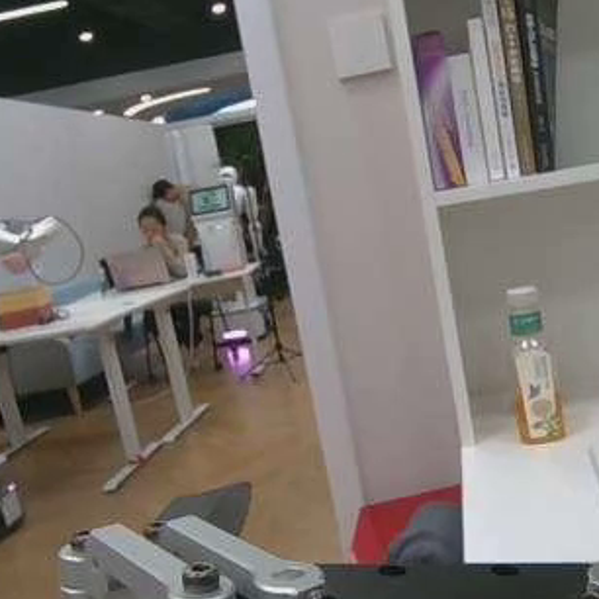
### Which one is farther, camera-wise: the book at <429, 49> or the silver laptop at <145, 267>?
the silver laptop

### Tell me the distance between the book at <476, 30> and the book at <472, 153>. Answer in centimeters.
approximately 15.5 cm

